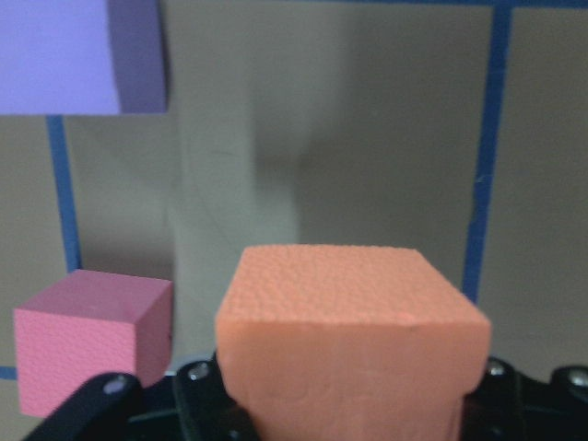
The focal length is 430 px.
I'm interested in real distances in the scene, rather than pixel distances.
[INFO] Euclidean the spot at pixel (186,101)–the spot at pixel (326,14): 8.8 cm.
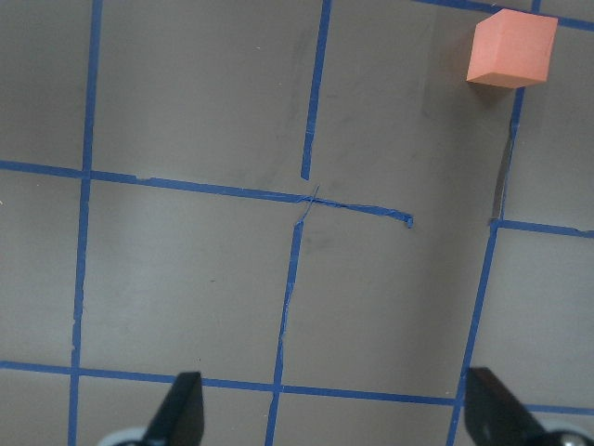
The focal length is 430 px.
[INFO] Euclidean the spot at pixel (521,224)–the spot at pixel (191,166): 39.8 cm.
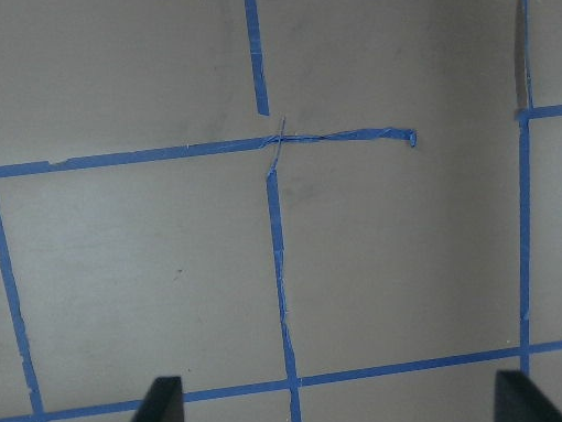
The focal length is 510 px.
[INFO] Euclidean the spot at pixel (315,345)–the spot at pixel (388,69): 26.8 cm.
